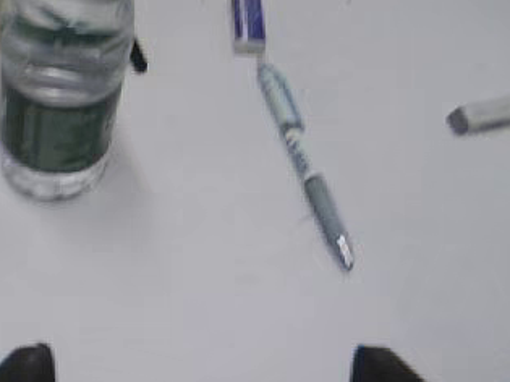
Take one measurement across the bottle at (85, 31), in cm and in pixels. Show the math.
True size ≈ 5.3 cm
Edge pixels: (3, 14), (132, 41)
Apparent size = √((132 - 3)² + (41 - 14)²) = 132 px
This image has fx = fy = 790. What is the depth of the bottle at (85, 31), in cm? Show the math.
Distance from the camera = focal length · true size / apparent size = 790 · 5.3 / 132 = 31.7 cm
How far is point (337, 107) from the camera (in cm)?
49.1
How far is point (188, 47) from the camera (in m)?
0.495
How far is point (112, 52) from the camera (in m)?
0.331
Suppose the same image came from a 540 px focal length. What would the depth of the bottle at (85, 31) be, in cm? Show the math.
Distance from the camera = focal length · true size / apparent size = 540 · 5.3 / 132 = 21.7 cm
